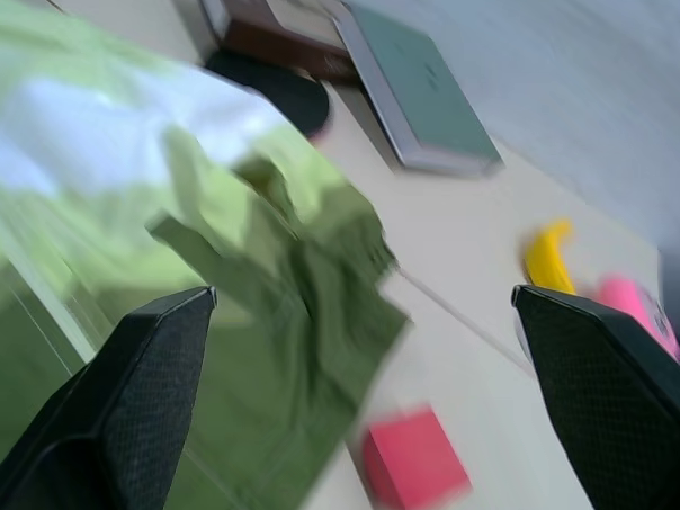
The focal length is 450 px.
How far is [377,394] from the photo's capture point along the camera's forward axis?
25.8 centimetres

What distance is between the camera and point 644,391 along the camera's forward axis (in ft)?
0.207

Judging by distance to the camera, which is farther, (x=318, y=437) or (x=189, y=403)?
(x=318, y=437)

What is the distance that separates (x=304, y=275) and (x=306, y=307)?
0.022 meters

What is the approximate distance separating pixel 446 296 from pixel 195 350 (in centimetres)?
28.4

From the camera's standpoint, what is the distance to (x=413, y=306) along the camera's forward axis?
325 mm

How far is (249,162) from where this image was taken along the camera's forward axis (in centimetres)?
29.9

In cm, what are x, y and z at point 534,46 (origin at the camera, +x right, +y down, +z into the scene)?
(24.4, -26.2, 56.2)

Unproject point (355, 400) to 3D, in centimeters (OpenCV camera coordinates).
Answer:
(0.8, 8.1, 24.8)

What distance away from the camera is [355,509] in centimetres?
21.0

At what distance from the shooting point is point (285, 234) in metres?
0.285

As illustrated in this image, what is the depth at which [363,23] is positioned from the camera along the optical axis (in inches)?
19.46

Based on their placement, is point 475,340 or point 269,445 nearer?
point 269,445

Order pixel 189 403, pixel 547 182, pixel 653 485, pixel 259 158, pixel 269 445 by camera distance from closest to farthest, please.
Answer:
pixel 653 485
pixel 189 403
pixel 269 445
pixel 259 158
pixel 547 182

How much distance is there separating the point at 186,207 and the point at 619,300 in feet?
1.279

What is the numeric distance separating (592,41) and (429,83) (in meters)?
0.214

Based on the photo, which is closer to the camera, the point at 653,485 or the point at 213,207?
the point at 653,485

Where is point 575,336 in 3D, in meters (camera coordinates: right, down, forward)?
(0.042, 0.015, 0.080)

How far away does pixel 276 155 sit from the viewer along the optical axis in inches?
12.20

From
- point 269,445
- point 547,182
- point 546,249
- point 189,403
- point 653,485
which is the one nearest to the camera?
point 653,485

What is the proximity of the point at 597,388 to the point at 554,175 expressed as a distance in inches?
25.66

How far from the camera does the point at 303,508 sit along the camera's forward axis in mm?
201

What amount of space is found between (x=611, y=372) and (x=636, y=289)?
0.431 meters
